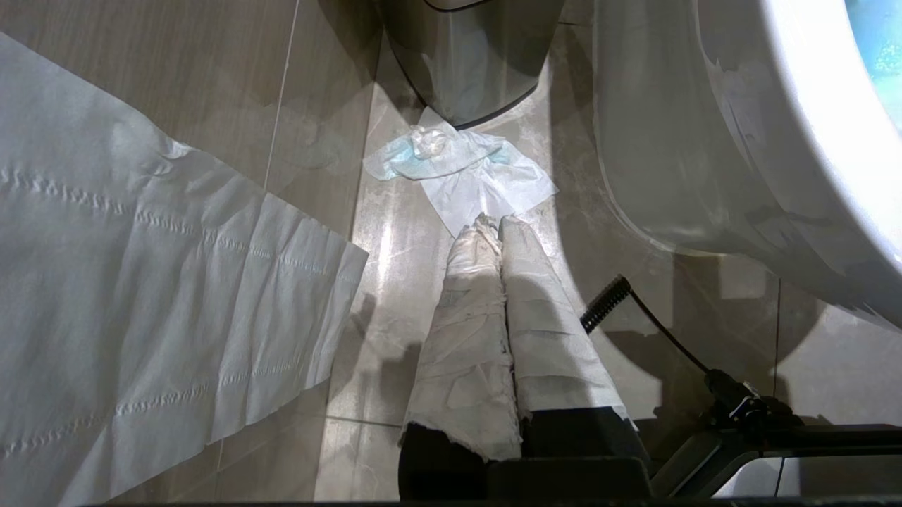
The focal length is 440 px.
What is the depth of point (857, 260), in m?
0.26
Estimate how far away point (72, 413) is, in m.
0.11
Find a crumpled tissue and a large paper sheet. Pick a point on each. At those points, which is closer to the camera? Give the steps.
Crumpled tissue: pixel (457, 170), depth ~ 65.8 cm
Large paper sheet: pixel (141, 296), depth ~ 12.5 cm
Comparison: 12.5 < 65.8
Closer: large paper sheet
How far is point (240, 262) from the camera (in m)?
0.18
